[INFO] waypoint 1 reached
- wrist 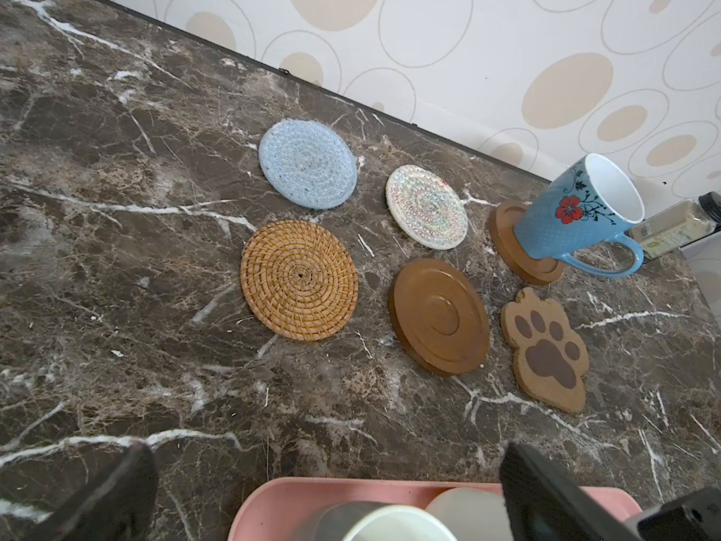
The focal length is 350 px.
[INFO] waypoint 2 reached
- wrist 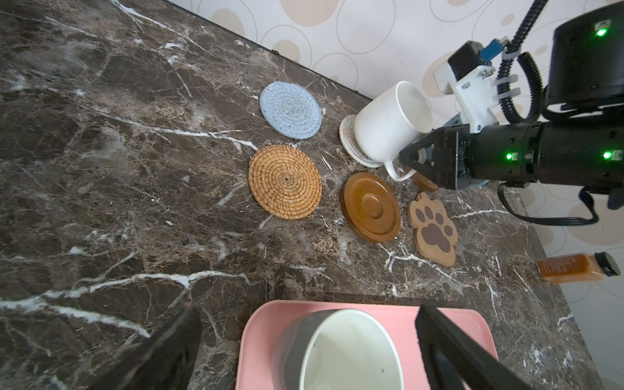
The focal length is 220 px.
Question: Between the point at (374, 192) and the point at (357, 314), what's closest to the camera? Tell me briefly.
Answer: The point at (357, 314), by the look of it.

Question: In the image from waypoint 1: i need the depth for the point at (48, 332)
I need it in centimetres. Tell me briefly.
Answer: Depth: 20.7cm.

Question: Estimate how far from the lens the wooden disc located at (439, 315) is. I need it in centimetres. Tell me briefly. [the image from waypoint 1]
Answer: About 35.0cm.

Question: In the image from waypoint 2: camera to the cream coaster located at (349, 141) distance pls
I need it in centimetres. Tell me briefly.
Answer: 38.2cm from the camera.

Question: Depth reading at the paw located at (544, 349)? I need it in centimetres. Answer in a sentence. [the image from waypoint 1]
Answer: Its depth is about 39.8cm.

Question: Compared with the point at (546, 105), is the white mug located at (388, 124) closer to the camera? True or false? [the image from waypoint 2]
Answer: false

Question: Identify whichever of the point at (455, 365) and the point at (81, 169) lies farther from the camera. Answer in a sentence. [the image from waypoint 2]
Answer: The point at (81, 169) is further.

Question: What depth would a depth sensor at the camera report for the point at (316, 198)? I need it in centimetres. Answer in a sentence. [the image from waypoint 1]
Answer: The camera is 34.2cm from the point at (316, 198).

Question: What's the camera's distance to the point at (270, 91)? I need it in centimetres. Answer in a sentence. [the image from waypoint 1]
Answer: The point at (270, 91) sits about 38.4cm away.

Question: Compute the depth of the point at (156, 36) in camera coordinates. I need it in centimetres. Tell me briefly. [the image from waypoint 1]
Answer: 34.3cm.

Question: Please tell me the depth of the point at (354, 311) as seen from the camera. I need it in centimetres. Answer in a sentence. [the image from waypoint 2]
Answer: It's 15.8cm away.

